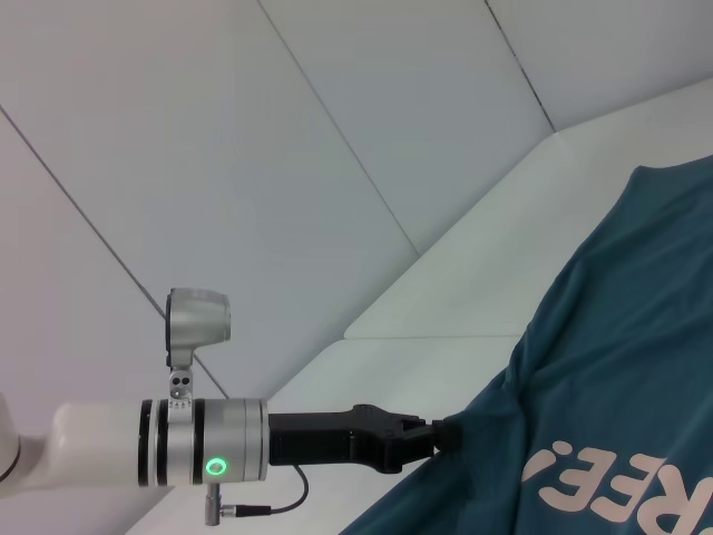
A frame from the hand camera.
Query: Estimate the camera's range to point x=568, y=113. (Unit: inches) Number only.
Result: 47.7
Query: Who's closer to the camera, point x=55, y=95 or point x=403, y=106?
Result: point x=55, y=95
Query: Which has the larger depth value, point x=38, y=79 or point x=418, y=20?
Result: point x=418, y=20
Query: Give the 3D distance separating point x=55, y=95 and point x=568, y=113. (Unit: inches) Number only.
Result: 32.9
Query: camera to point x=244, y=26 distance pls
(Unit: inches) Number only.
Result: 38.1
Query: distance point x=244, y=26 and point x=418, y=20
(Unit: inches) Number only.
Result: 12.1
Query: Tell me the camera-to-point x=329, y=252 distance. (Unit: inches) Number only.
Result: 40.4
